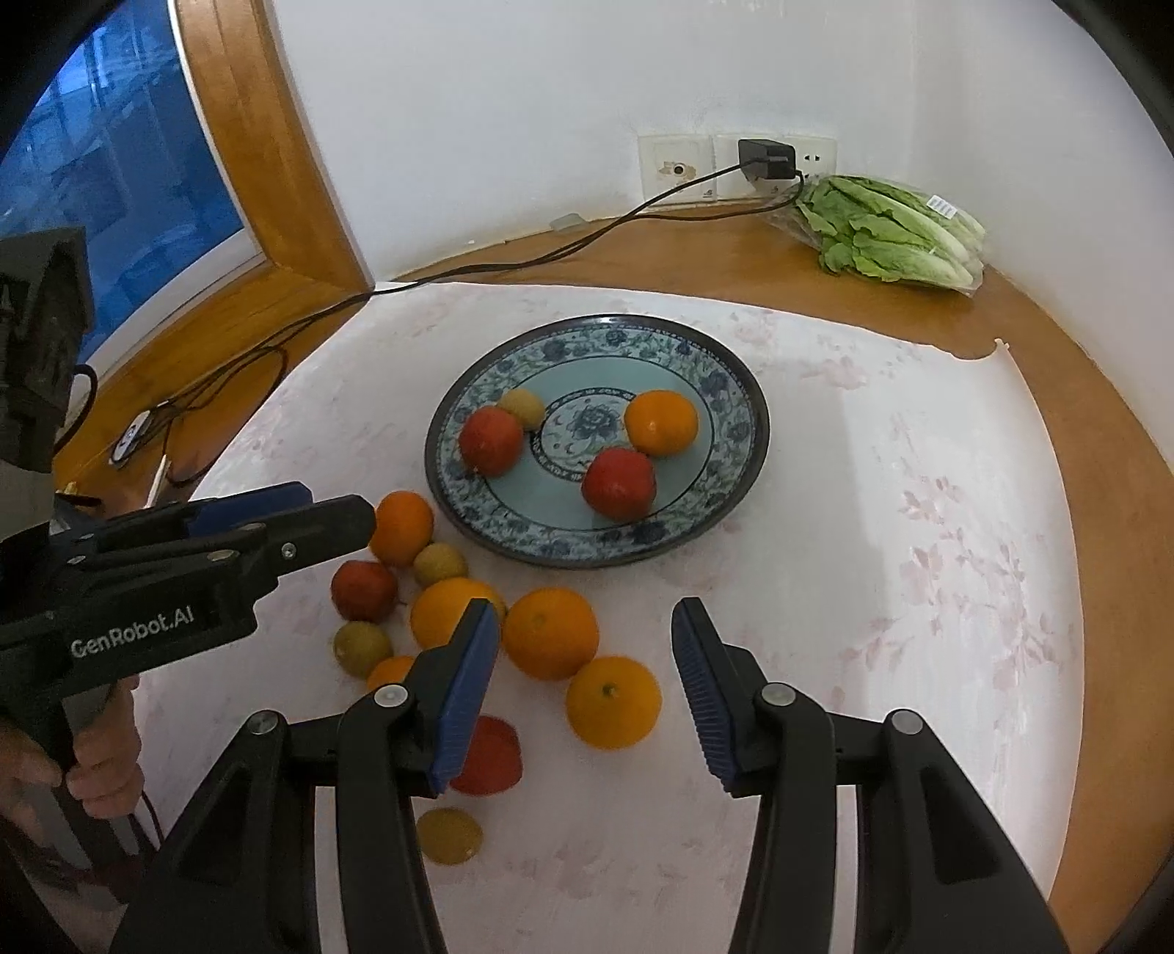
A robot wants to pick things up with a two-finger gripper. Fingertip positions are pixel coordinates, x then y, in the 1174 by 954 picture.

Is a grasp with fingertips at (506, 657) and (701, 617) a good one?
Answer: No

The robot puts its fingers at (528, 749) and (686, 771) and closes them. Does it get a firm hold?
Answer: No

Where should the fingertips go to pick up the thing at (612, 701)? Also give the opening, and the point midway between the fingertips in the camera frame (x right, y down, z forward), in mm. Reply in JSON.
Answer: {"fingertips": [[548, 743], [681, 669]], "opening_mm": 55, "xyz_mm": [10, 77, 149]}

